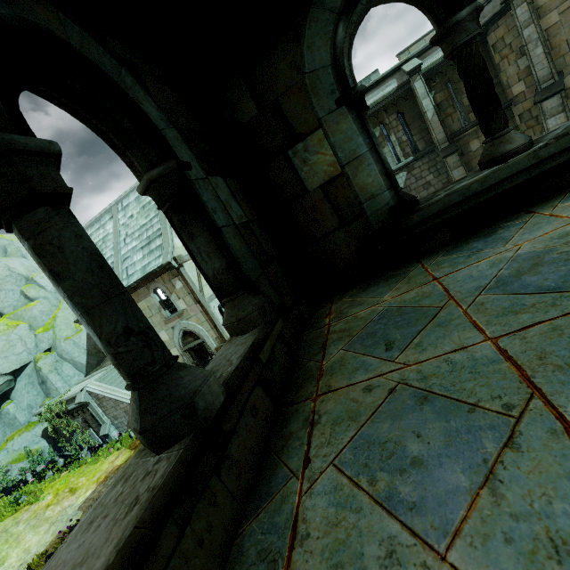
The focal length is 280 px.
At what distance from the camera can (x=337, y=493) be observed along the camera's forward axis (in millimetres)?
973

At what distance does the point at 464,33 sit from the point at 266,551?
3318mm

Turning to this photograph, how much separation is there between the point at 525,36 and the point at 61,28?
18535 millimetres

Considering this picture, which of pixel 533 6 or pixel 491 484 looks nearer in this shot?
pixel 491 484

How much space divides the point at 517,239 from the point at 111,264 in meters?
21.0

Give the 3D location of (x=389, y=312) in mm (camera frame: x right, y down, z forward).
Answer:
(725, 188, 1974)

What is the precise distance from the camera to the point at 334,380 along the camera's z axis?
1.58 metres

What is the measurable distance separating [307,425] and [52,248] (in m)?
1.28

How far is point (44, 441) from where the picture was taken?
20516 millimetres

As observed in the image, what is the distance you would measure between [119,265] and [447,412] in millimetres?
20141

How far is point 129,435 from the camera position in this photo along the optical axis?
16344 millimetres

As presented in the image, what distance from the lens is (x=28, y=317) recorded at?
22.4 m

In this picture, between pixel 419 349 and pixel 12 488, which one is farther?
pixel 12 488

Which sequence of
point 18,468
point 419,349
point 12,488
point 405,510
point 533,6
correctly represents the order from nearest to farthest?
point 405,510 → point 419,349 → point 533,6 → point 12,488 → point 18,468

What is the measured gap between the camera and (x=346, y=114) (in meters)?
2.44

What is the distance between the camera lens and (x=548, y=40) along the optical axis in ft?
39.8

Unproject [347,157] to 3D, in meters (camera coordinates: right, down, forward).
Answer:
(0.56, -1.14, 2.54)

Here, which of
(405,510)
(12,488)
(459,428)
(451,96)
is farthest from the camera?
(12,488)

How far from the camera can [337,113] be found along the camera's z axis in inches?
96.7

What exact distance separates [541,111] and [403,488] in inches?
734

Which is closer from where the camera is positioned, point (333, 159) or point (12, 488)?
point (333, 159)

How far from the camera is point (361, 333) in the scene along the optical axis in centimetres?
191

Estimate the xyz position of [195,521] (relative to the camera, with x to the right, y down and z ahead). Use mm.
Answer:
(-291, 769, 926)
